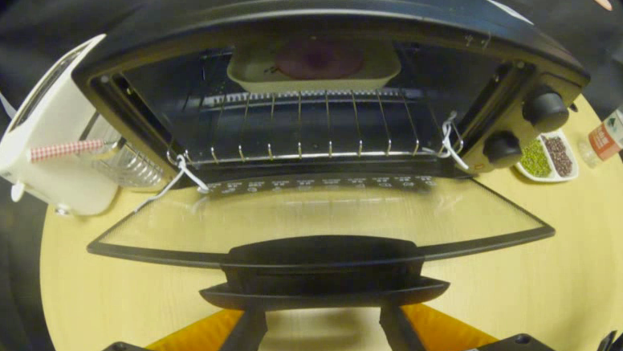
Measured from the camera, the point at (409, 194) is 25 centimetres away.
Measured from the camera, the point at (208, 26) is 9 centimetres away.
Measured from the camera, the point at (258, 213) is 25 centimetres away.
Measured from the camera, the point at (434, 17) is 9 centimetres away.
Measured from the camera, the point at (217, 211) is 25 centimetres away.
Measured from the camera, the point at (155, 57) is 10 centimetres away.
